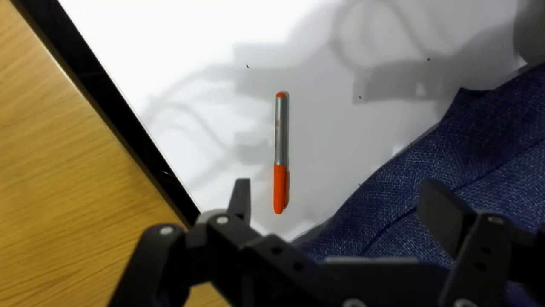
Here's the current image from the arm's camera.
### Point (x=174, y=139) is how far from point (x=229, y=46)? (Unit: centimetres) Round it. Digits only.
11

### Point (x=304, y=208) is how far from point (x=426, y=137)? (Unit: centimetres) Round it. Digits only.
15

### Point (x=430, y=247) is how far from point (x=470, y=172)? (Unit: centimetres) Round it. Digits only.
8

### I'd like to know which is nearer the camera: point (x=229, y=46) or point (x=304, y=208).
point (x=229, y=46)

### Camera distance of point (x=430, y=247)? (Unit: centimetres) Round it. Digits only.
31

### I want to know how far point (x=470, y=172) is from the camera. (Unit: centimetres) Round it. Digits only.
30

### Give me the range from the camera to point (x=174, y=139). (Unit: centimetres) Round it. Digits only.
33

